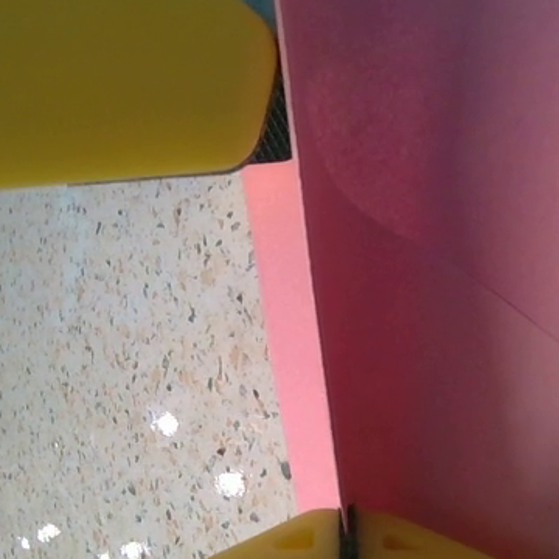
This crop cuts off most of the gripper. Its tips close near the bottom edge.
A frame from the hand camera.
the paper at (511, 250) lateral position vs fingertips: 21 millimeters to the right.
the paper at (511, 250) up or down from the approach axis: Up.
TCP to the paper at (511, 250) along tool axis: 10 millimeters.
